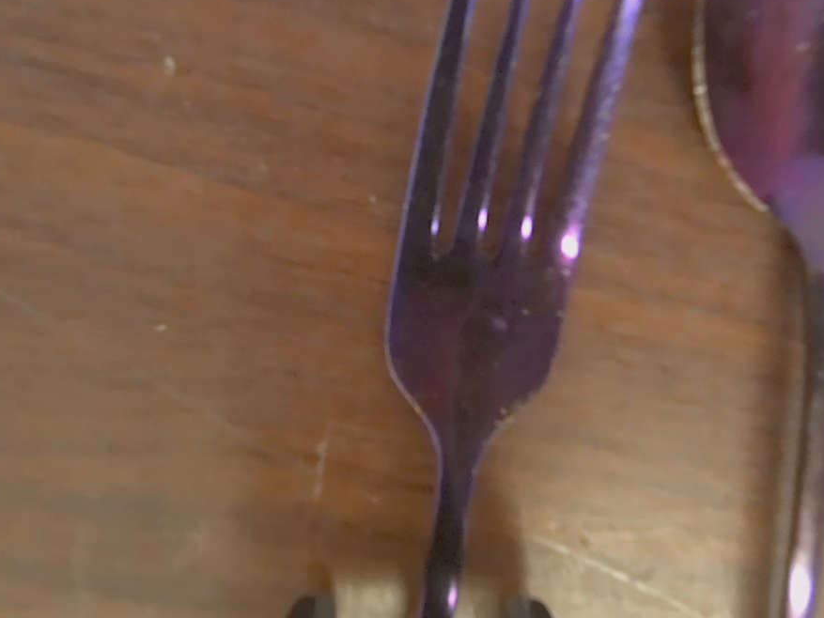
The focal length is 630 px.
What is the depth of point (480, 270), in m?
0.09
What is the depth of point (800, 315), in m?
0.09
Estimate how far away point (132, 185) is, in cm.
8.5
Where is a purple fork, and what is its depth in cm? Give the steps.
Location: (478, 296)
Endpoints: (390, 303), (556, 345)
Size in pixels = sqrt((556 - 390)^2 + (345 - 303)^2) = 171 px
Physical size ≈ 2.4 cm
Distance from the camera = focal length * physical size / size in pixels = 630 * 2.4 / 171 = 8.8 cm
